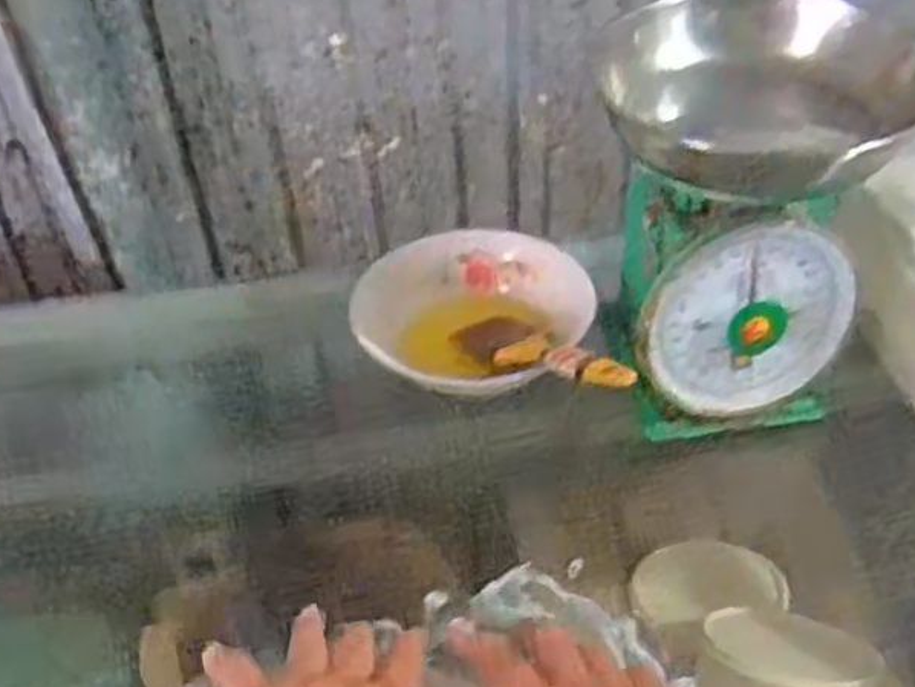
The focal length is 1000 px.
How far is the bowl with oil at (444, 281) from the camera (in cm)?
73.2
